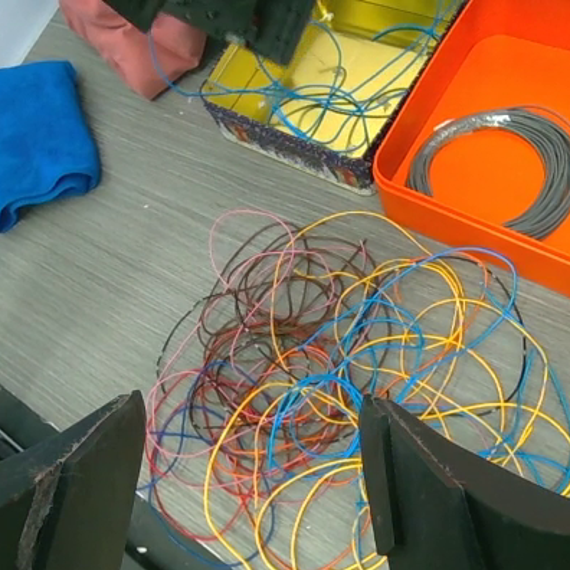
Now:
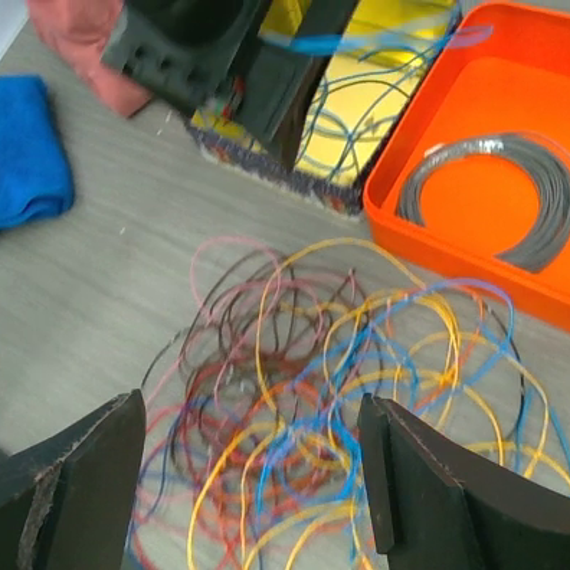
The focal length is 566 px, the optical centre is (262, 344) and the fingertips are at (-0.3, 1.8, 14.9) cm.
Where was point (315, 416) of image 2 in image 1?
[326, 376]
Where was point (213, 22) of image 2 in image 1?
out of view
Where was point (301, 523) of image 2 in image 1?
[311, 477]
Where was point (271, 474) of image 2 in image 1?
[283, 431]
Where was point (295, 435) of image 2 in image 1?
[306, 395]
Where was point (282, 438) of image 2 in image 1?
[294, 397]
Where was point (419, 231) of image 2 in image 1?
[427, 200]
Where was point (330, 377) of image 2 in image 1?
[340, 341]
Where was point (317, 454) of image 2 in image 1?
[327, 412]
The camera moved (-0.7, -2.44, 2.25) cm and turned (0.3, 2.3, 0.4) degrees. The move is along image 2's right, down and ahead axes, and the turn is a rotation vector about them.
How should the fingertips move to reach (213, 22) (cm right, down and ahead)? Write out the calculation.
In image 1: out of view, so can't triangulate
Depth by eye ≈ 28.2 cm
Right of the camera ≈ -2.5 cm
Down from the camera ≈ -16.3 cm
From the fingertips = (right, down, depth) - fingertips = (-2.5, -16.3, 28.2) - (-0.3, 1.8, 14.9) = (-2.2, -18.1, 13.3) cm
Between the fingers? no
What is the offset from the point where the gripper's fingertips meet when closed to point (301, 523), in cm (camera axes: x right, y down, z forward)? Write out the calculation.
In image 1: (311, 477)
Lens distortion: small
Without the rotation = (311, 477) rotated by (-0.3, -2.3, -0.4) degrees = (289, 480)
Shift in y = 480 - 523 = -43 px
Pixels from centre = 480 - 344 = 136 px
Depth = (focal length * move down - pixels from centre * move ahead) / shift = (566 * (-2.44) - 136 * 2.25) / (-43) = (-1381.04 - 306) / (-43) = -1687.04 / (-43) = 39.2 cm
Right of the camera = (x - centre x) * depth / focal length = (301 - 262) * 39.2 / 566 = 2.7 cm
Down from the camera = (y - centre y) * depth / focal length = (523 - 344) * 39.2 / 566 = 12.4 cm
From the fingertips = (right, down, depth) - fingertips = (2.7, 12.4, 39.2) - (-0.3, 1.8, 14.9) = (3.0, 10.6, 24.3) cm
Between the fingers? no
